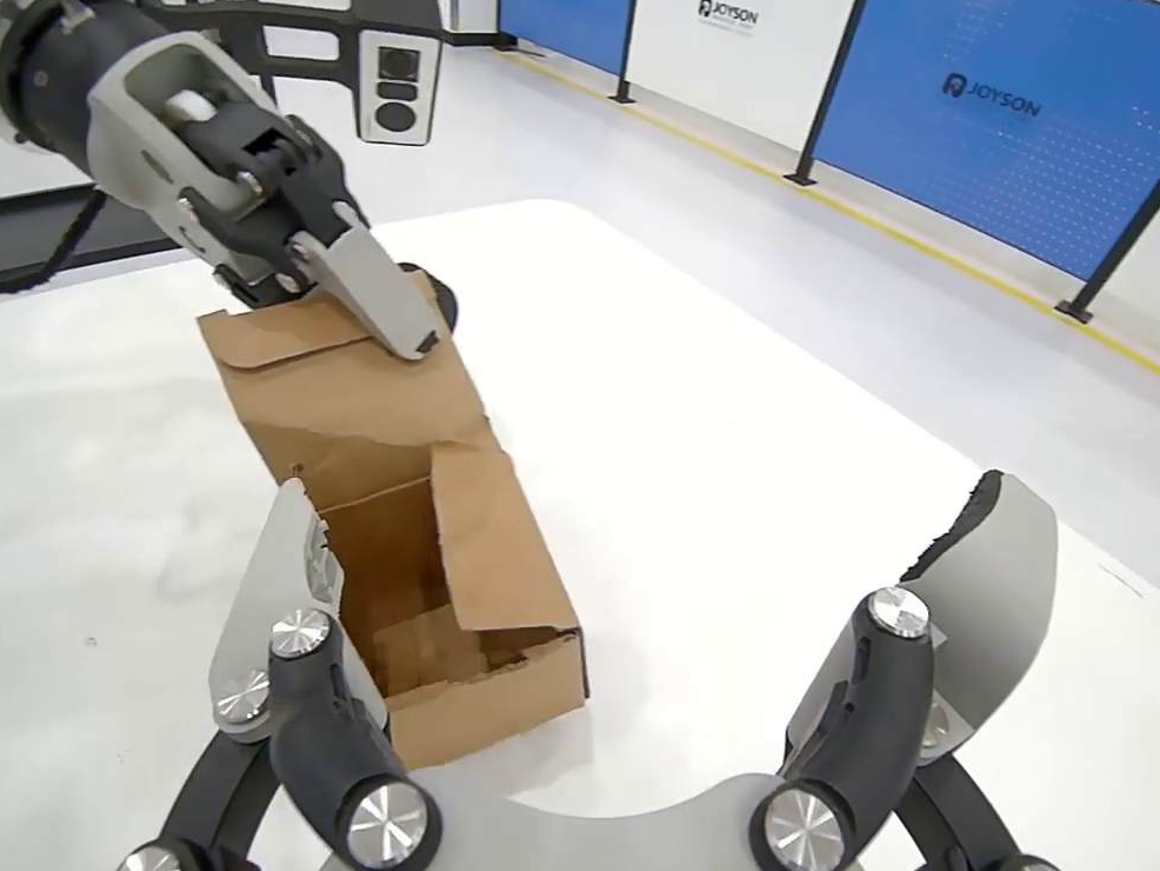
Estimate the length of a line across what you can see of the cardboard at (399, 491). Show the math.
Actual size ≈ 17.9 cm
Edges: (307, 298), (515, 732)
Apparent size = √((515 − 307)² + (732 − 298)²) = 481 px
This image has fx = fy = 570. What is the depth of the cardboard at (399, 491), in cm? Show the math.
Depth = focal length × actual size ÷ apparent size = 570 × 17.9 ÷ 481 = 21.2 cm
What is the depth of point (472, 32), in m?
4.01
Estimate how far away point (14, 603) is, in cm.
24.8
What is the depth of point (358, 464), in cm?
20.1
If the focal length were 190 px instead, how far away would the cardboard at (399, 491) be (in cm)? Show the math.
Depth = focal length × actual size ÷ apparent size = 190 × 17.9 ÷ 481 = 7.1 cm
